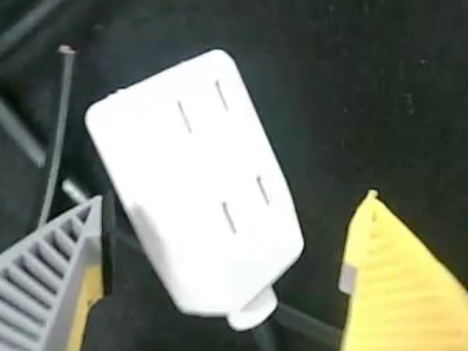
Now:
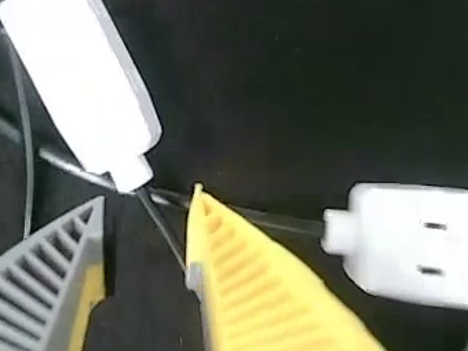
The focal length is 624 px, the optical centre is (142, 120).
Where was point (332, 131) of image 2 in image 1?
hidden
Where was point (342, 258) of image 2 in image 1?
out of view
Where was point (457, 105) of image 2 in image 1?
out of view
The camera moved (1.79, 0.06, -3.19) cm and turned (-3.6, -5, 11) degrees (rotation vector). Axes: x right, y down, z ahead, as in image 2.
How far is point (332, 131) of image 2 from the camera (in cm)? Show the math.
In image 1: hidden, so can't triangulate
Estimated depth ≈ 17.8 cm
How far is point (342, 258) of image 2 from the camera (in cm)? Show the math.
In image 1: out of view, so can't triangulate
Estimated depth ≈ 17.9 cm
